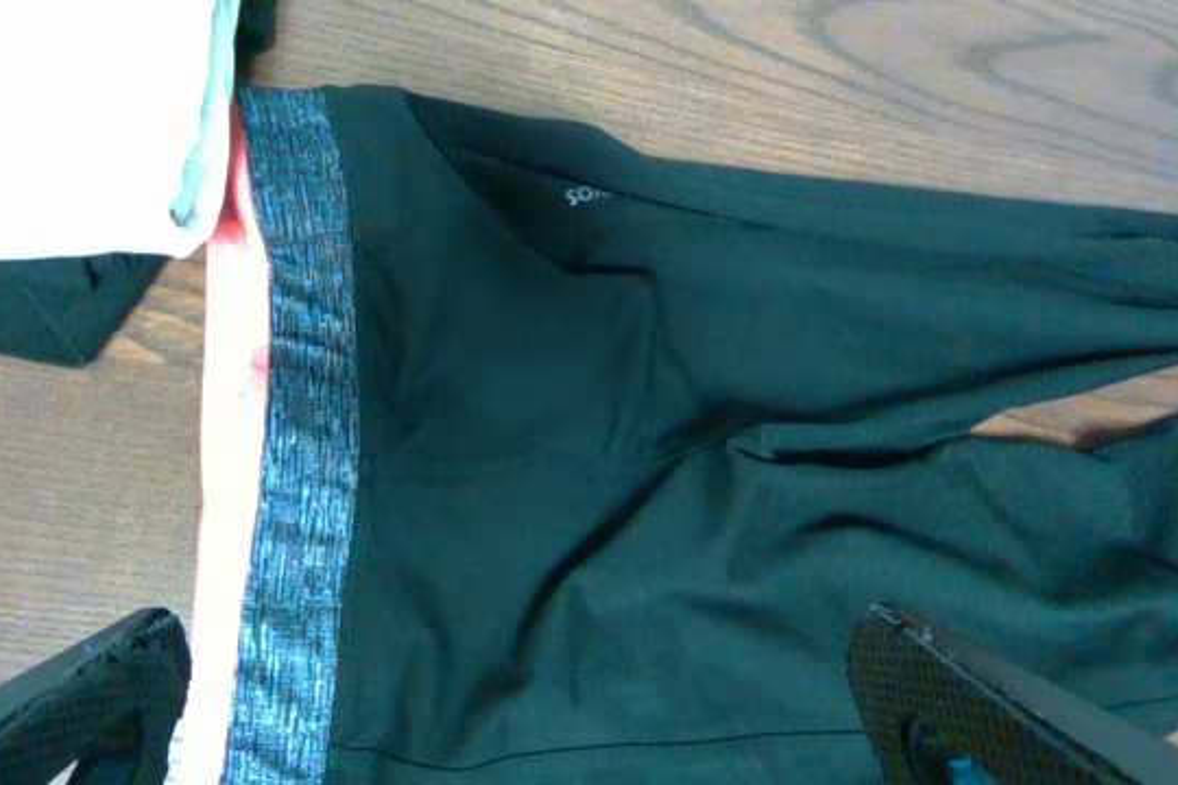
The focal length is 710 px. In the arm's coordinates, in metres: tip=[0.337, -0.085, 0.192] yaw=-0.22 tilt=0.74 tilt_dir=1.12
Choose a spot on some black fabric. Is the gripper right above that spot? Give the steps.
Black fabric: pixel (40, 308)
Spot straight below the gripper: (416, 604)
Error right in the image ≈ -0.153 m
Error up in the image ≈ 0.109 m
Image right, in the arm's axes = (cos(yaw), sin(yaw)) = (cos(-0.22), sin(-0.22)) = (0.976, -0.218)
Image up, in the arm's axes = (-sin(yaw), cos(yaw)) = (0.218, 0.976)
Move = error right × image right + error up × image up = -0.153 × (0.976, -0.218) + 0.109 × (0.218, 0.976) = (-0.126, 0.140) m
Goal = tip + move = (0.337, -0.085) + (-0.126, 0.140) = (0.211, 0.055) m
Distance to move = √((-0.126)² + 0.140²) = 0.188 m
Lined up (within 0.02 m)? 0.188 ≥ 0.02, so no
